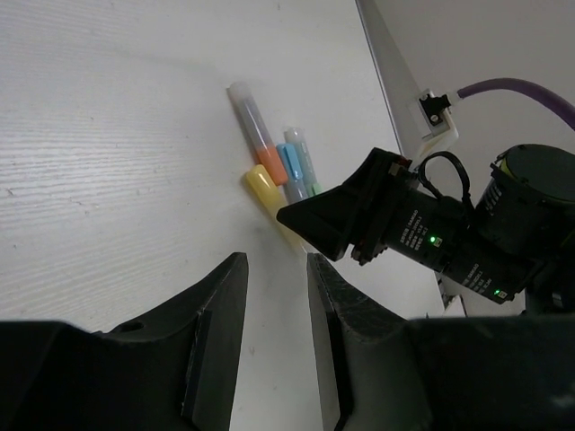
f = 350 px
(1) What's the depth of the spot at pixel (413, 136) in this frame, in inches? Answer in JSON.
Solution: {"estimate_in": 28.7}
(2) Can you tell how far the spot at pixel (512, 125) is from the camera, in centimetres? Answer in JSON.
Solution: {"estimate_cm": 63.4}
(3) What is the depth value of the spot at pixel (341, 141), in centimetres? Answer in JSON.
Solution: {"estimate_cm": 52.6}
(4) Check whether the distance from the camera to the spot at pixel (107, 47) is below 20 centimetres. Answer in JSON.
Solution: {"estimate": false}
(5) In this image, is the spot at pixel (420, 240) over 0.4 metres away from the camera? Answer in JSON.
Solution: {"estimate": false}
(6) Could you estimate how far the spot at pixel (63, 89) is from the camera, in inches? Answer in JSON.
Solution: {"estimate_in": 9.9}
